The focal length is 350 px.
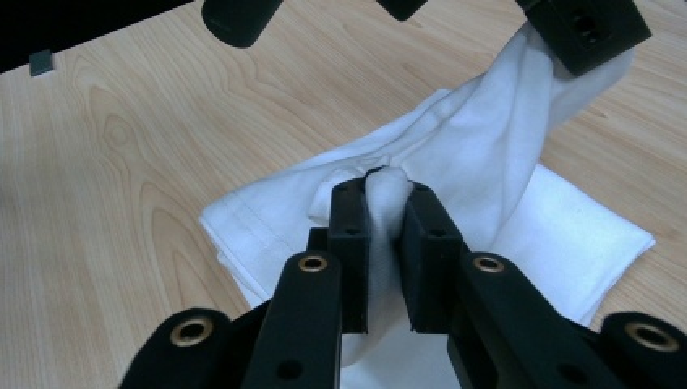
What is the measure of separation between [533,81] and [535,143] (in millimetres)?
21

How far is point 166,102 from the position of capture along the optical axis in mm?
300

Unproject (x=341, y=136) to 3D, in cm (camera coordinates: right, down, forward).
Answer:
(-0.1, -4.1, 25.4)

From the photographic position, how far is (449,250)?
0.244ft

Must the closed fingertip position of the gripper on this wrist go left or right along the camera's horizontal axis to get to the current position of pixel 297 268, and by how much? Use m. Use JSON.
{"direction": "left", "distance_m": 0.018}

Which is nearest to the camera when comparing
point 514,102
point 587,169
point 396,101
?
point 514,102

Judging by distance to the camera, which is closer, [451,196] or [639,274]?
[451,196]

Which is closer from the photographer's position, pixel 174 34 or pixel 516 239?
pixel 516 239

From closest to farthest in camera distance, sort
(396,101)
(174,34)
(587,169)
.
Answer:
1. (587,169)
2. (396,101)
3. (174,34)

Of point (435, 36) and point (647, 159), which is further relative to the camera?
point (435, 36)

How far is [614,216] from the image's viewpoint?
0.182 meters

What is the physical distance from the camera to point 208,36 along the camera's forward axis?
0.363 m

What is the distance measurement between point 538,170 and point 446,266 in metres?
0.166

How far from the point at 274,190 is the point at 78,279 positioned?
12.4cm

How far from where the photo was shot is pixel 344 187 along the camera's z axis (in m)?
0.102

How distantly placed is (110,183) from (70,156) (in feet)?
0.183

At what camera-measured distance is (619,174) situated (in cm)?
21.3

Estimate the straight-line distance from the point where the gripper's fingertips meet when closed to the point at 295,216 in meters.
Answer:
0.102

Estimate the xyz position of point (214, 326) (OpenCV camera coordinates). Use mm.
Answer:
(-21, 22, 57)

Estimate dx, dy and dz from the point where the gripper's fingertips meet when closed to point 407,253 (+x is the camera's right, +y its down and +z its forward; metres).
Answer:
(0.007, 0.008, -0.026)

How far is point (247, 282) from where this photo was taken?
7.39 inches

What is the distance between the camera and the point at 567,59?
0.387 feet

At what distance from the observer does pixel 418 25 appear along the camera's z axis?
1.106 ft

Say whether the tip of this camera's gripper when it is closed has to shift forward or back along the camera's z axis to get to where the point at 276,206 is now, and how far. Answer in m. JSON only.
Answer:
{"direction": "forward", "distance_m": 0.101}

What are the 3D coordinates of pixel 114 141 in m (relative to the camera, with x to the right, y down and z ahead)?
(-0.180, -0.041, 0.275)

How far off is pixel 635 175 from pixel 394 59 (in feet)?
0.639

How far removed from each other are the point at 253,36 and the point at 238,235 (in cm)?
11.2
